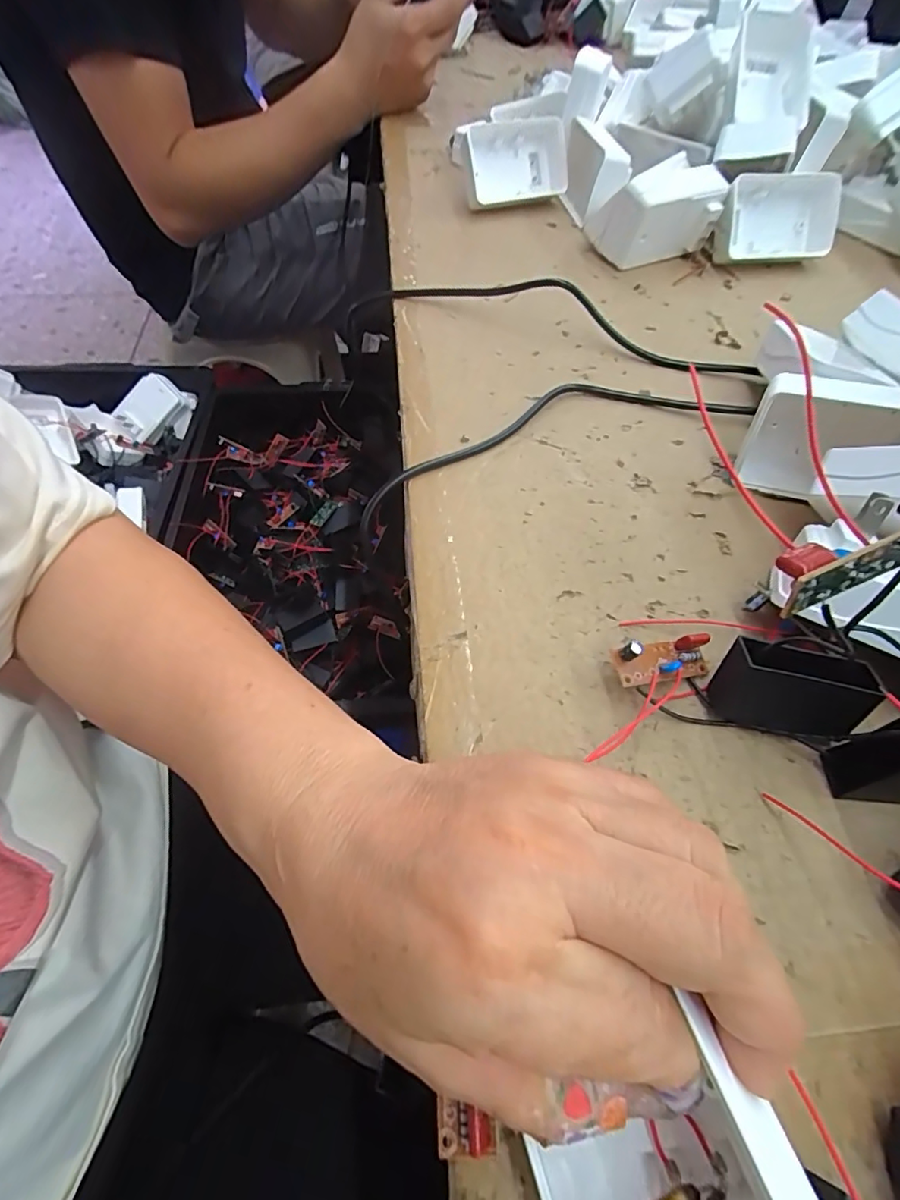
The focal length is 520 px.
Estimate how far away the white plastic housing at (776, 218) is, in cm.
41.6
